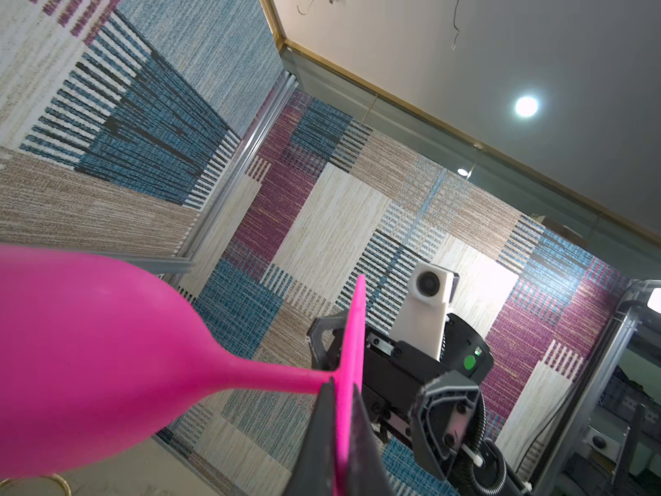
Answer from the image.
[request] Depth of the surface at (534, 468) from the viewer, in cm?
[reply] 65.5 centimeters
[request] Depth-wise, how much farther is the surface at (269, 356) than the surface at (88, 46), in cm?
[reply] 39.6 centimeters
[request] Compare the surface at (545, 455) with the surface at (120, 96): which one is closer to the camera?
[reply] the surface at (120, 96)
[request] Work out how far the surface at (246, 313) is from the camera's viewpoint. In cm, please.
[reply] 78.9 centimeters
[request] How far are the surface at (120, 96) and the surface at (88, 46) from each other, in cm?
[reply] 7.3 centimeters
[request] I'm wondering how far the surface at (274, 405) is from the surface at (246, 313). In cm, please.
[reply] 24.0 centimeters
